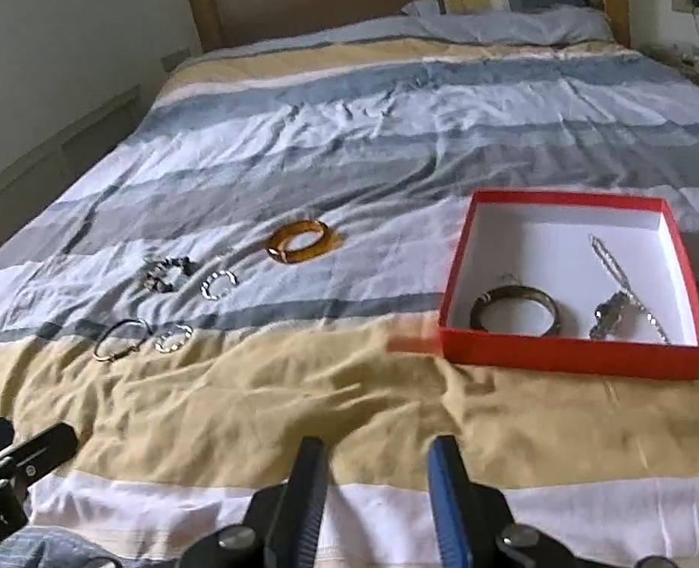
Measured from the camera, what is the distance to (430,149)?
689 millimetres

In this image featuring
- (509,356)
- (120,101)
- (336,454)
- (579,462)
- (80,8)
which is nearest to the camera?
(579,462)

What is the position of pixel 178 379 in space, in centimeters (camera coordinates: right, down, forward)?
(-15.2, 8.2, 38.6)

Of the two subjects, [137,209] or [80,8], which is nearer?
[137,209]

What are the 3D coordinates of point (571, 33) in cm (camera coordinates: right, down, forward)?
(74.7, -89.4, 132.0)

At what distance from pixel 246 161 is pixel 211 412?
0.590 m

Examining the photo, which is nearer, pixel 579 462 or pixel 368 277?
pixel 579 462

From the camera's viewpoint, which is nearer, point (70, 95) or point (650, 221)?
point (650, 221)

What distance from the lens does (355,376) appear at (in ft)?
1.136

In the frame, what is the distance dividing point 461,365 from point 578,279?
5.77 inches

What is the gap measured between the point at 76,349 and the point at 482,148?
605mm

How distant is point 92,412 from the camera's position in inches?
14.81

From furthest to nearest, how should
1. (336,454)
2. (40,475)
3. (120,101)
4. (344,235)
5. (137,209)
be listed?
(120,101), (137,209), (344,235), (336,454), (40,475)

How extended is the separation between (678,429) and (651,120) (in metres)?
0.653

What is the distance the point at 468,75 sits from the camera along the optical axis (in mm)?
1072

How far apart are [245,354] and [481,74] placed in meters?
0.984

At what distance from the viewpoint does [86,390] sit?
1.311ft

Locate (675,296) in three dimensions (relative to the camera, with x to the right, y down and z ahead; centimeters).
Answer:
(28.6, 0.5, 33.8)

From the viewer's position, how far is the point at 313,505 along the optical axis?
9.0 centimetres

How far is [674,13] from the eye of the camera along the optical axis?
141.0cm

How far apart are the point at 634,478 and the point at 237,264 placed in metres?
0.445

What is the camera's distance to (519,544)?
70 millimetres

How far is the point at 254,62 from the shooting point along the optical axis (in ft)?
5.003
